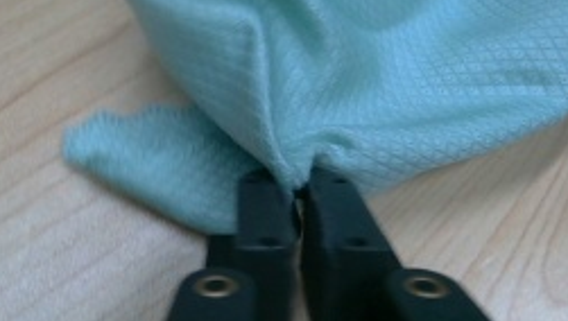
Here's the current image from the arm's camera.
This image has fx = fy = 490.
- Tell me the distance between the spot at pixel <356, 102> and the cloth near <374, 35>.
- 0.024 m
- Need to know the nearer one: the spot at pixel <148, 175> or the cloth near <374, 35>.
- the spot at pixel <148, 175>
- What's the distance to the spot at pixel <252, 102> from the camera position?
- 0.096 m
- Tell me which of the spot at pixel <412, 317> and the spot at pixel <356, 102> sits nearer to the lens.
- the spot at pixel <412, 317>
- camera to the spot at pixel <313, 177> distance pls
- 0.097 m
